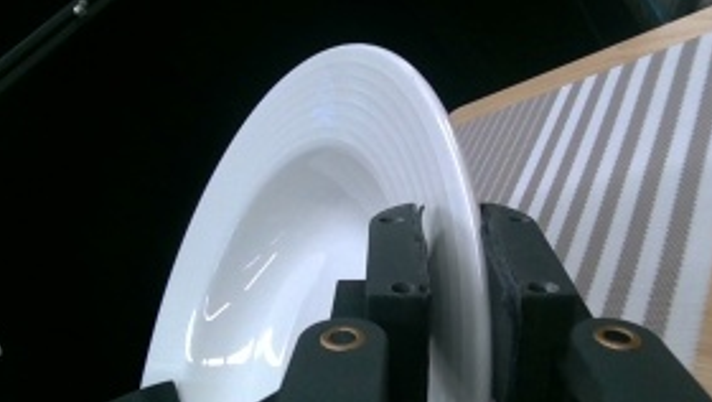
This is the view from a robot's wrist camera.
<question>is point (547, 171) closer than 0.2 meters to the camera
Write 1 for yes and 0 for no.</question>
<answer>0</answer>
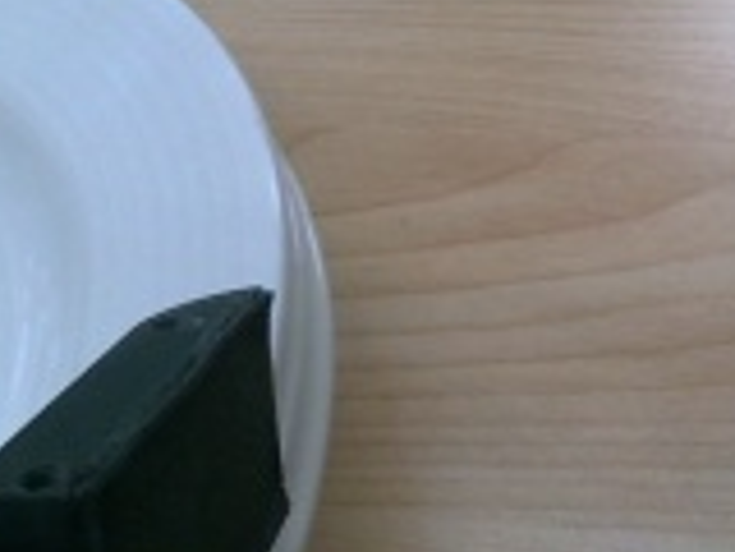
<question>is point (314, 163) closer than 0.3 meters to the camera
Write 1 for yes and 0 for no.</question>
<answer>1</answer>
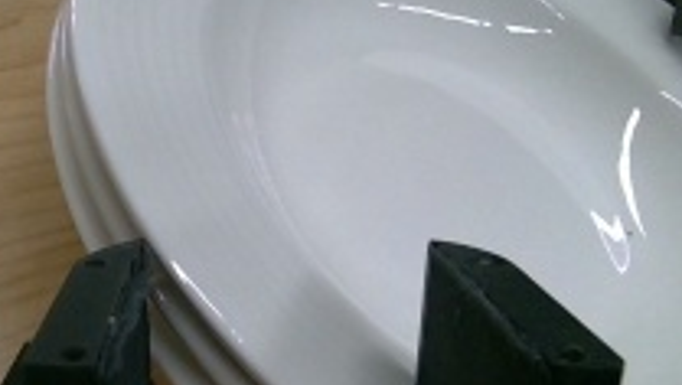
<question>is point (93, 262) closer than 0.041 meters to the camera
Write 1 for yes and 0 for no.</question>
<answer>0</answer>
